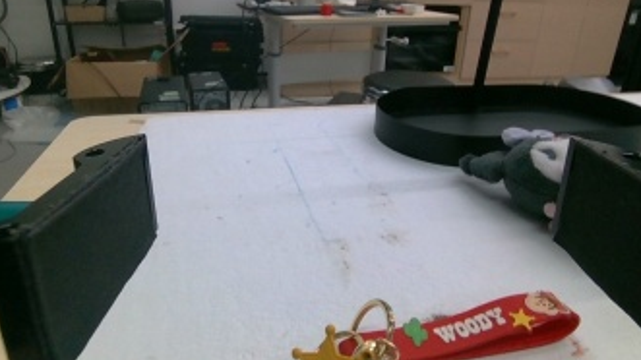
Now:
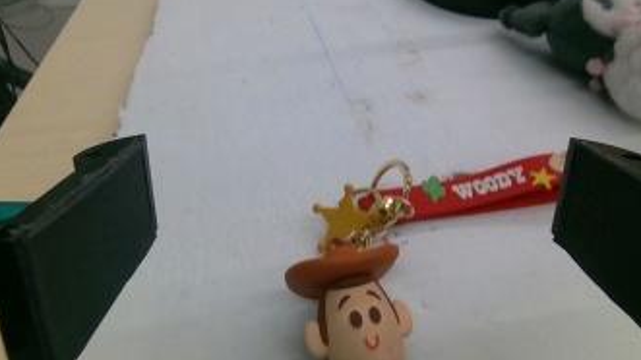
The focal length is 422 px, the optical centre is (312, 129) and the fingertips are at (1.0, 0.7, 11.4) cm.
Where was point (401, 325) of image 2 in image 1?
out of view
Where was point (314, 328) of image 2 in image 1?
out of view
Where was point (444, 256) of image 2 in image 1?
out of view
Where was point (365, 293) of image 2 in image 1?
out of view
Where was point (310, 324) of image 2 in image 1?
out of view
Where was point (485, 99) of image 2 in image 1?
[455, 240]
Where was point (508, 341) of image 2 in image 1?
out of view
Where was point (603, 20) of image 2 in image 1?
[550, 168]
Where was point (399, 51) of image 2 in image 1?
[371, 193]
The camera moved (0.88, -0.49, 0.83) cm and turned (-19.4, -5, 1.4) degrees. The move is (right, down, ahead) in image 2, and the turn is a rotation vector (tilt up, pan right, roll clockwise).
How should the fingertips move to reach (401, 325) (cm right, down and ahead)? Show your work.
Match in image 1: out of view, so can't triangulate
Estimated depth: about 13.8 cm
Right of the camera = (x - centre x) * depth / focal length = (401 - 312) * 13.8 / 422 = 2.9 cm
Down from the camera = (y - centre y) * depth / focal length = (325 - 129) * 13.8 / 422 = 6.4 cm
Offset = (right, down, depth) - fingertips = (2.9, 6.4, 13.8) - (1.0, 0.7, 11.4) = (1.9, 5.7, 2.4) cm
Would closing now pinch that exact spot? no
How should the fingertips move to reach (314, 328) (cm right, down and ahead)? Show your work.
Match in image 1: out of view, so can't triangulate
Estimated depth: about 13.4 cm
Right of the camera = (x - centre x) * depth / focal length = (314 - 312) * 13.4 / 422 = 0.1 cm
Down from the camera = (y - centre y) * depth / focal length = (328 - 129) * 13.4 / 422 = 6.3 cm
Offset = (right, down, depth) - fingertips = (0.1, 6.3, 13.4) - (1.0, 0.7, 11.4) = (-0.9, 5.6, 2.0) cm
Would closing now pinch that exact spot? no
